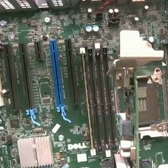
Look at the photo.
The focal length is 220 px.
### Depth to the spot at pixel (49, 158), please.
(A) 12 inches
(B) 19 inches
(A) 12 inches

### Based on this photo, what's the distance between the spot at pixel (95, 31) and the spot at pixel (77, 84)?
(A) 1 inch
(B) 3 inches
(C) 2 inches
(B) 3 inches

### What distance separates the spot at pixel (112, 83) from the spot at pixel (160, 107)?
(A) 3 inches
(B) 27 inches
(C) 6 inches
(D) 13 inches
(A) 3 inches

